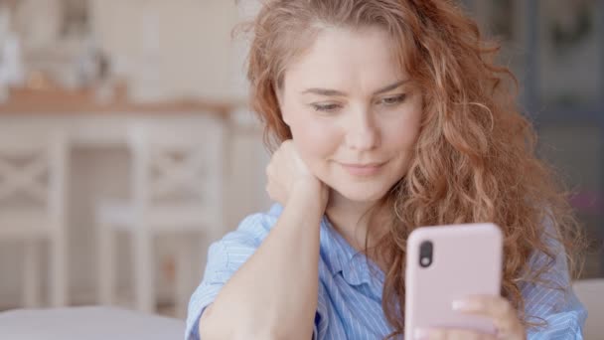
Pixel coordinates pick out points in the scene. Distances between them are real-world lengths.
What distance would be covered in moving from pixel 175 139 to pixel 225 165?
345 millimetres

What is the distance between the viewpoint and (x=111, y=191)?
171 inches

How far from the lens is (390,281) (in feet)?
4.05

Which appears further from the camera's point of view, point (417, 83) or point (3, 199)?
point (3, 199)

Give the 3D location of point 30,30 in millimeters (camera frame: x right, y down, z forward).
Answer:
(-1558, -800, 5320)

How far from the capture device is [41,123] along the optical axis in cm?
386

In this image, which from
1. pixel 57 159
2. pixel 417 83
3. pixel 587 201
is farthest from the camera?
pixel 587 201

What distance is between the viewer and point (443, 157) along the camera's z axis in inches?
48.3

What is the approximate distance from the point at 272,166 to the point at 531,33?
3.44m

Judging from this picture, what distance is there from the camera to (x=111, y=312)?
1506mm

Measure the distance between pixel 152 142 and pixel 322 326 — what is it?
2.59 metres

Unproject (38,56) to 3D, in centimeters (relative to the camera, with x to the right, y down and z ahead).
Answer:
(-149, -64, 525)

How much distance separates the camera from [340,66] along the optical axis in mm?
1128

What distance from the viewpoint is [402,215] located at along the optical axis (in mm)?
1267

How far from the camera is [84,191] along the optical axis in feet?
14.1

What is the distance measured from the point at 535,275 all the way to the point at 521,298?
4 cm

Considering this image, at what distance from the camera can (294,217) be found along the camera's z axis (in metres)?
1.19

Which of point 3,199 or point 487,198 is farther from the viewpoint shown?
point 3,199

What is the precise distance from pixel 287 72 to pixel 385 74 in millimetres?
149

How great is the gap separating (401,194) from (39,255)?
3.22 metres

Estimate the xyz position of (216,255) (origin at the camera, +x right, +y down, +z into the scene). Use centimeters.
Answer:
(-12, 12, 127)

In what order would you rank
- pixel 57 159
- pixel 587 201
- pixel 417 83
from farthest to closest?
1. pixel 587 201
2. pixel 57 159
3. pixel 417 83

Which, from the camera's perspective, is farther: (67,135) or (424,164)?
(67,135)
